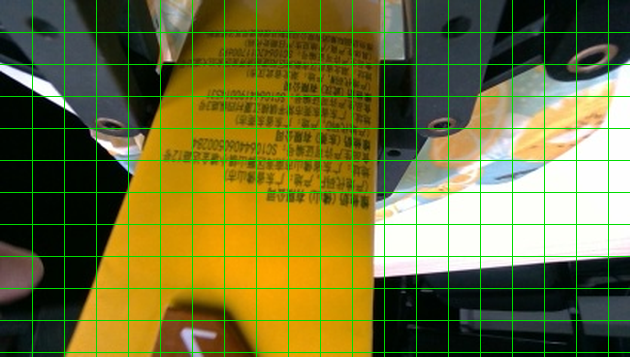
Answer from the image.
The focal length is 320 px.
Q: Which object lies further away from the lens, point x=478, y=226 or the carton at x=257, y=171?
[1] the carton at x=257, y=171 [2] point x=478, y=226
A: [2]
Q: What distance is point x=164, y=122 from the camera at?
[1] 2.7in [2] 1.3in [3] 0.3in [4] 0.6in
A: [1]
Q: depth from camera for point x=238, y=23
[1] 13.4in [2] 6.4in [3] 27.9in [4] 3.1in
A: [4]
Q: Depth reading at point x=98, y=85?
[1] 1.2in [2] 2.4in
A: [2]
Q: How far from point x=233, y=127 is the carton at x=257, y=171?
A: 0.5in
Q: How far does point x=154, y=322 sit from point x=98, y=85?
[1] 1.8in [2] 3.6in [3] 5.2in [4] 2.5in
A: [1]
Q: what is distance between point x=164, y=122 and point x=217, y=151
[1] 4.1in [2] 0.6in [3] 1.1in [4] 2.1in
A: [2]
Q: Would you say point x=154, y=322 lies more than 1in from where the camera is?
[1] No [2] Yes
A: [2]
